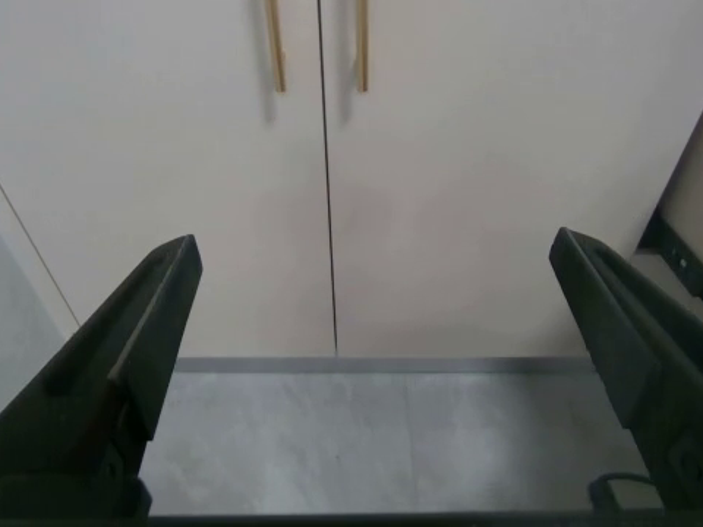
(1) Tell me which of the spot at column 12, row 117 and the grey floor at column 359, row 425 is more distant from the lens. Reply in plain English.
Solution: Farther: the grey floor at column 359, row 425
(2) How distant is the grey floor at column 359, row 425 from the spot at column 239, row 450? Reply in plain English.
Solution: It's about 7.8 in.
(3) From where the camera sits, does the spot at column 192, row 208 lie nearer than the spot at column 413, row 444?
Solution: yes
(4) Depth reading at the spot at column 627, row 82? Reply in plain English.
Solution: Its depth is about 18.5 in.
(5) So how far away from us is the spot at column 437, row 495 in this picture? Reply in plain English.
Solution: Maybe 26.8 in.
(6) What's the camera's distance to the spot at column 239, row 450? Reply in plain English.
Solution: It's roughly 29.2 in from the lens.
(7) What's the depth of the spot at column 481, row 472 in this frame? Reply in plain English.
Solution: Roughly 27.7 in.
